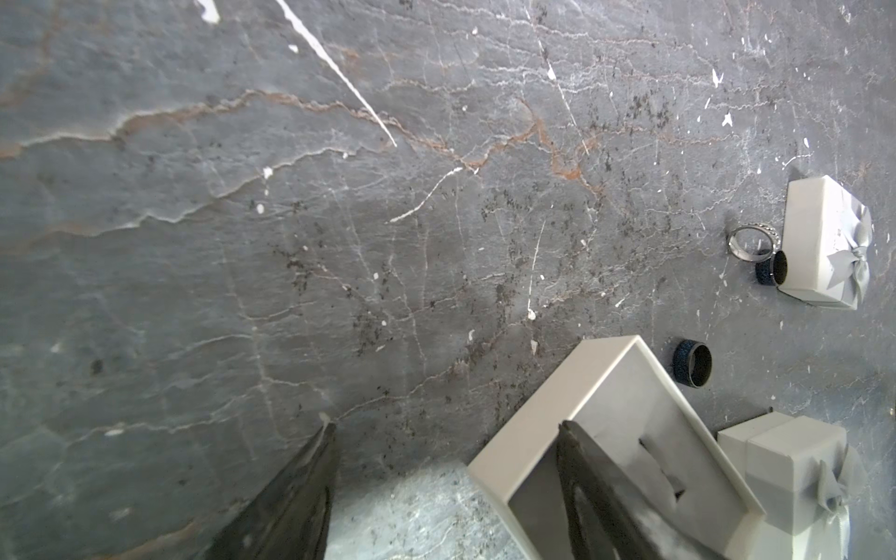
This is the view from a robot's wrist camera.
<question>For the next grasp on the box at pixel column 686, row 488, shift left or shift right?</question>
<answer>Right.</answer>
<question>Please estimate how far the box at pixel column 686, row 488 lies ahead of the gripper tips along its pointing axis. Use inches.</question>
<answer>0.2 in.</answer>
